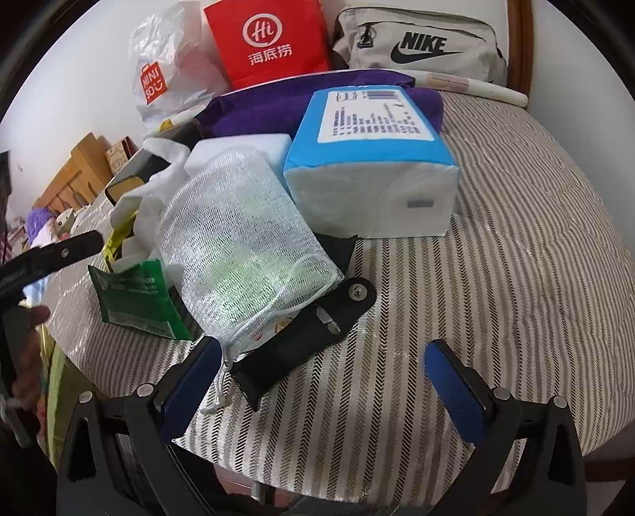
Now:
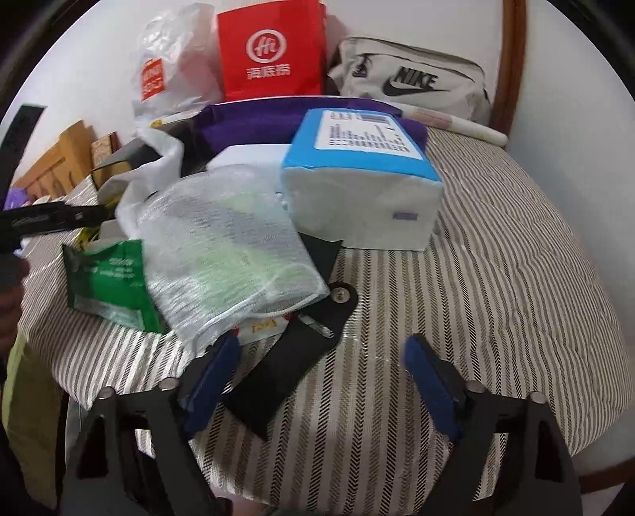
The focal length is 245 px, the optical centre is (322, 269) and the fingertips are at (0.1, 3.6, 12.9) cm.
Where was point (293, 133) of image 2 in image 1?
[299, 122]
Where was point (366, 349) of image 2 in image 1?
[385, 345]
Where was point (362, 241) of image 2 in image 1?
[379, 232]
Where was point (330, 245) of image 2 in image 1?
[345, 241]
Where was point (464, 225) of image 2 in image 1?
[487, 201]
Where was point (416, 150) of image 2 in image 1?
[428, 129]
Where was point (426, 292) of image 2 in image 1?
[447, 282]
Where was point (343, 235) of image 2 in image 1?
[357, 229]
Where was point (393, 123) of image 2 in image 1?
[403, 98]
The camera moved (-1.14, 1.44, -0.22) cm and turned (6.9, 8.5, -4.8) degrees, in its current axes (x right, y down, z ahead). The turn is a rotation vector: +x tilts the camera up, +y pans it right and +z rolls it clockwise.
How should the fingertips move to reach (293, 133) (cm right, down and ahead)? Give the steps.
Same point in image 1: (299, 122)
Lens distortion: too large to triangulate
Depth by eye ≈ 24.0 cm
Right of the camera ≈ -3.2 cm
Down from the camera ≈ -15.1 cm
From the fingertips = (right, down, depth) − fingertips = (-3.2, -15.1, 24.0) − (0.1, 3.6, 12.9) = (-3.3, -18.7, 11.1) cm
Is that point where the fingertips would close? no
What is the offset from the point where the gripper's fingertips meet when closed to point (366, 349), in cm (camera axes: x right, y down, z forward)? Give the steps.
Same point in image 1: (385, 345)
Lens distortion: small
Corrected for the turn = (385, 345) rotated by (-6.9, -8.5, 4.8) degrees = (342, 380)
Disparity in y = 380 − 349 = 31 px
Pixels from centre = 380 − 269 = 111 px
Depth = (focal length × move down − pixels from centre × move ahead) ÷ disparity = (245 × 1.44 − 111 × (-0.22)) ÷ 31 = (352.8 − (-24.42)) ÷ 31 = 377.22 ÷ 31 = 12.2 cm
Right of the camera ≈ 2.3 cm
Down from the camera ≈ 4.2 cm
From the fingertips = (right, down, depth) − fingertips = (2.3, 4.2, 12.2) − (0.1, 3.6, 12.9) = (2.2, 0.6, -0.7) cm
Is that point where the fingertips would close? maybe
